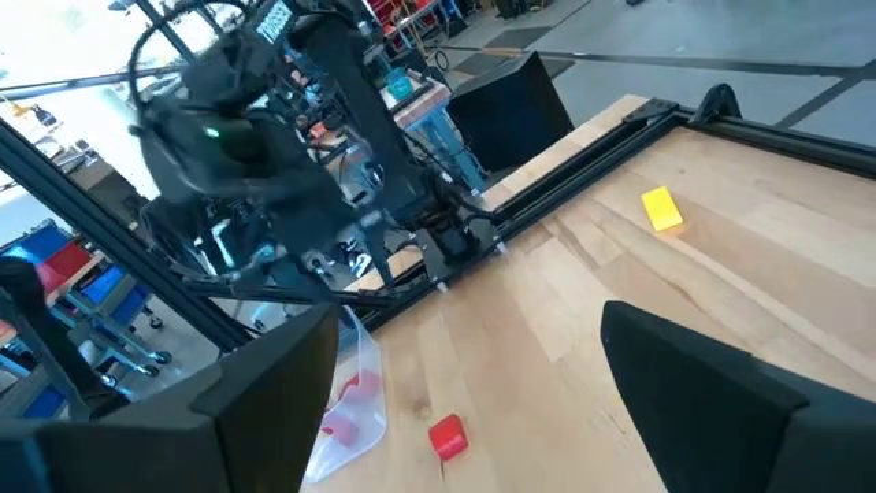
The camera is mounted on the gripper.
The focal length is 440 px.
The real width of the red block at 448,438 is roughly 3 cm.
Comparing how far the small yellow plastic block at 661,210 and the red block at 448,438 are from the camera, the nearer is the red block.
